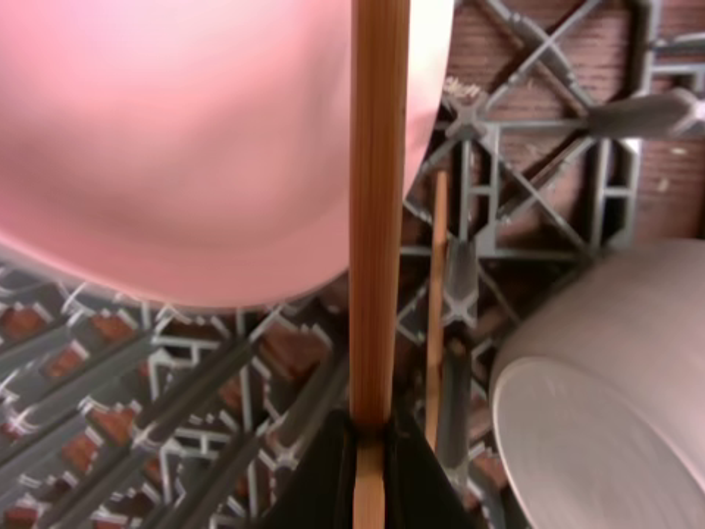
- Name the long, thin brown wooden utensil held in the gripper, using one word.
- Chopstick
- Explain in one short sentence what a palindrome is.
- A palindrome is a word or phrase that reads the same forwards and backwards.
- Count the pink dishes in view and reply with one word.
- One
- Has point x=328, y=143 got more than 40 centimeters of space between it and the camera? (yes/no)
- no
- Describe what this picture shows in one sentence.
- A dark gripper holds a brown wooden stick in front of a grey dish rack that has a pink dish and a white rounded vessel in it, with a reddish-brown surface beneath.
